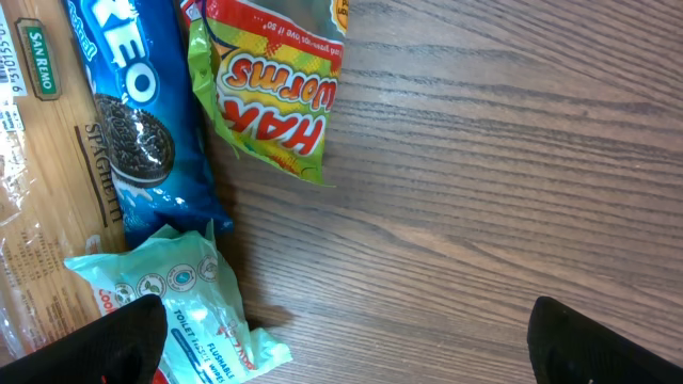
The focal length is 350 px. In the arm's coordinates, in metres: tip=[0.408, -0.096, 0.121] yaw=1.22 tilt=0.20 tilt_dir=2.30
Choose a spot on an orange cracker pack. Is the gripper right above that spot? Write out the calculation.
Orange cracker pack: at (267, 46)
Where the gripper would land: (322, 190)
Gap right in the image ≈ -0.024 m
Gap up in the image ≈ 0.077 m
Image right, in the arm's axes = (cos(yaw), sin(yaw)) = (cos(1.22), sin(1.22)) = (0.344, 0.939)
Image up, in the arm's axes = (-sin(yaw), cos(yaw)) = (-0.939, 0.344)
Move = gap right × image right + gap up × image up = -0.024 × (0.344, 0.939) + 0.077 × (-0.939, 0.344) = (-0.081, 0.004) m
New position = tip + move = (0.408, -0.096) + (-0.081, 0.004) = (0.327, -0.092) m
Distance to move = √((-0.081)² + 0.004²) = 0.081 m
Lined up (within 0.02 m)? 0.081 ≥ 0.02, so no
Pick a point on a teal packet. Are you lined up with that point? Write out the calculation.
Teal packet: at (176, 268)
Where the gripper would land: (322, 190)
Gap right in the image ≈ -0.077 m
Gap up in the image ≈ -0.028 m
Image right, in the arm's axes = (cos(yaw), sin(yaw)) = (cos(1.22), sin(1.22)) = (0.344, 0.939)
Image up, in the arm's axes = (-sin(yaw), cos(yaw)) = (-0.939, 0.344)
Move = gap right × image right + gap up × image up = -0.077 × (0.344, 0.939) + (-0.028) × (-0.939, 0.344) = (0.000, -0.082) m
New position = tip + move = (0.408, -0.096) + (0.000, -0.082) = (0.408, -0.178) m
Distance to move = √(0.000² + (-0.082)²) = 0.082 m
Lined up (within 0.02 m)? 0.082 ≥ 0.02, so no
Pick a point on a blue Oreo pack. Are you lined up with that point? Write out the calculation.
Blue Oreo pack: at (126, 32)
Where the gripper would land: (322, 190)
Gap right in the image ≈ -0.088 m
Gap up in the image ≈ 0.084 m
Image right, in the arm's axes = (cos(yaw), sin(yaw)) = (cos(1.22), sin(1.22)) = (0.344, 0.939)
Image up, in the arm's axes = (-sin(yaw), cos(yaw)) = (-0.939, 0.344)
Move = gap right × image right + gap up × image up = -0.088 × (0.344, 0.939) + 0.084 × (-0.939, 0.344) = (-0.109, -0.054) m
New position = tip + move = (0.408, -0.096) + (-0.109, -0.054) = (0.299, -0.150) m
Distance to move = √((-0.109)² + (-0.054)²) = 0.122 m
Lined up (within 0.02 m)? 0.122 ≥ 0.02, so no
